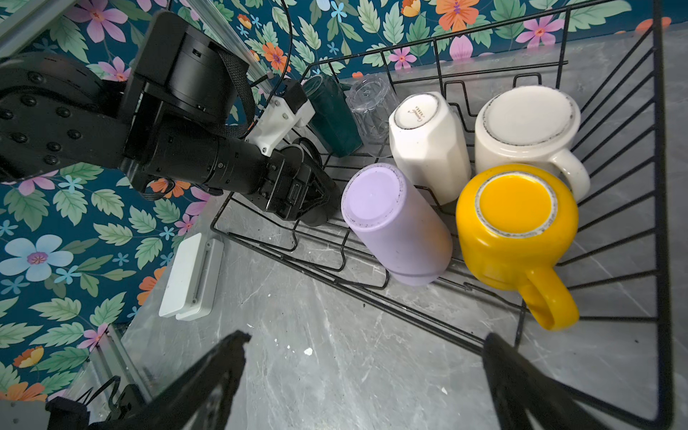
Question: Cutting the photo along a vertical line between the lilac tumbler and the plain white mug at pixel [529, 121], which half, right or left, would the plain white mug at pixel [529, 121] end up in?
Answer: right

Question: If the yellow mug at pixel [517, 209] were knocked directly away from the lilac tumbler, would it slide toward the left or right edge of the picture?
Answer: right

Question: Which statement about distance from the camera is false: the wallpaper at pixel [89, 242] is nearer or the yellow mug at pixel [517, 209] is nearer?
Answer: the wallpaper is nearer

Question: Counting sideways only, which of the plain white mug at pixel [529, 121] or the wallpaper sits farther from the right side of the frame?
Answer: the wallpaper

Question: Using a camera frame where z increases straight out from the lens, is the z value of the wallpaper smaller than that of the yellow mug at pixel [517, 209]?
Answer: no

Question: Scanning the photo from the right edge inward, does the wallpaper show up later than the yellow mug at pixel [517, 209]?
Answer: yes

